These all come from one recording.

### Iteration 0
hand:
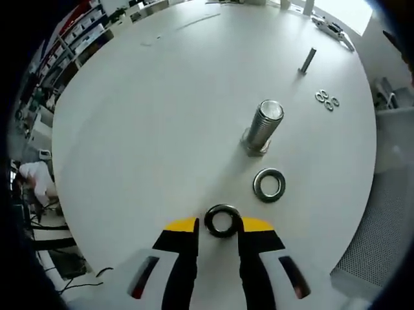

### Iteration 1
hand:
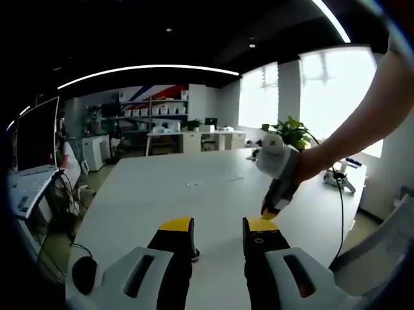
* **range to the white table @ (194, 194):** 55 cm
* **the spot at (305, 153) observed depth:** 22 cm
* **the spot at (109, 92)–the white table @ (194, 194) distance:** 680 cm
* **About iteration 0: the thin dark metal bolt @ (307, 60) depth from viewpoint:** 15 cm
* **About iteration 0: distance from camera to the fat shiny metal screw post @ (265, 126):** 9 cm
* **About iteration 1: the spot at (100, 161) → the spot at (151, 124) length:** 296 cm
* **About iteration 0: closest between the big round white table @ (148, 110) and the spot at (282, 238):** the spot at (282, 238)
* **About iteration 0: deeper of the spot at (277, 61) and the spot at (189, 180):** the spot at (277, 61)
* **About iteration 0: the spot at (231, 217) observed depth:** 13 cm
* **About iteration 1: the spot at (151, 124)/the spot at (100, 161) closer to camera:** the spot at (100, 161)
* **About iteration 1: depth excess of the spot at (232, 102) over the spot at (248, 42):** 277 cm
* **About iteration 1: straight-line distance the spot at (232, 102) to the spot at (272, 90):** 218 cm
